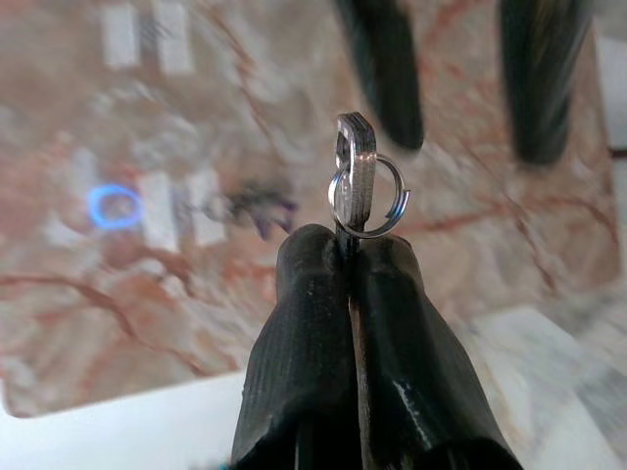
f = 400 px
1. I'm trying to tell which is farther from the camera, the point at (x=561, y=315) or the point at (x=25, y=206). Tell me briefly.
That would be the point at (x=561, y=315).
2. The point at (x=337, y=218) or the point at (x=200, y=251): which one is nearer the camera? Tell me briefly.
Should be the point at (x=337, y=218).
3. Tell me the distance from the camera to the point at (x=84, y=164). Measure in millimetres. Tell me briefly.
I'd estimate 456 mm.
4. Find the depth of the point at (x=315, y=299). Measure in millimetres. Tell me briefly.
About 68 mm from the camera.
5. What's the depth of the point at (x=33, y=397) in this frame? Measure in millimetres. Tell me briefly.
443 mm or so.
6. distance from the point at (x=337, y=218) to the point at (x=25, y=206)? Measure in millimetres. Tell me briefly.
About 491 mm apart.
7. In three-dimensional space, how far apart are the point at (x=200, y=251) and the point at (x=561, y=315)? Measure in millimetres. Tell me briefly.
They're about 765 mm apart.
